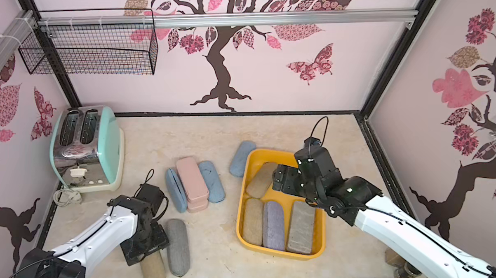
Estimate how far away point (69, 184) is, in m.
0.953
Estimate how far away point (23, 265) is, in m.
0.436
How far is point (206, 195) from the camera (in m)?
0.938
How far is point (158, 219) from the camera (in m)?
0.766
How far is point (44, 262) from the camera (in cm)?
45.9
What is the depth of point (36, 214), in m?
0.959
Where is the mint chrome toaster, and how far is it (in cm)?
(86, 144), 89.6 cm
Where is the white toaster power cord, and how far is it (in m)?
(62, 197), 0.990 m
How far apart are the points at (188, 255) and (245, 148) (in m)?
0.428
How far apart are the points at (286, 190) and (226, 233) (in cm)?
28.9
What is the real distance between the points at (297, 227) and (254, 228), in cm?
12.7
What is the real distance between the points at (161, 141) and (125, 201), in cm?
53.1
